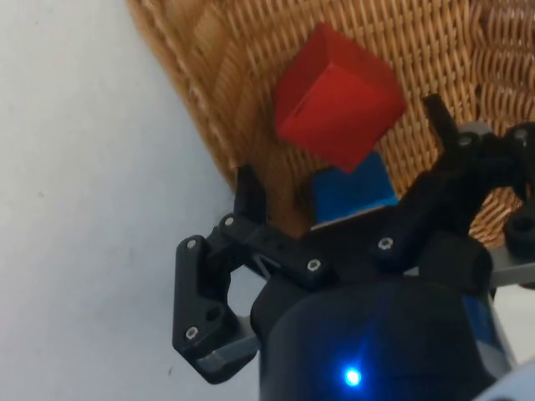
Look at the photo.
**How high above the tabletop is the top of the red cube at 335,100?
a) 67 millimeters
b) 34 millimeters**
a

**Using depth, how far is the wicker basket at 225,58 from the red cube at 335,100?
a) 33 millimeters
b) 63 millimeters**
b

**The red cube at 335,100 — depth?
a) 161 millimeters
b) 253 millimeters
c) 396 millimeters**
b

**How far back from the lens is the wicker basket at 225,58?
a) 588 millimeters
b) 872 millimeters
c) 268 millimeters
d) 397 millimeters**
c

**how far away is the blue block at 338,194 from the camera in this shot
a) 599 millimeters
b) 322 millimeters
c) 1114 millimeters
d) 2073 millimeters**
b

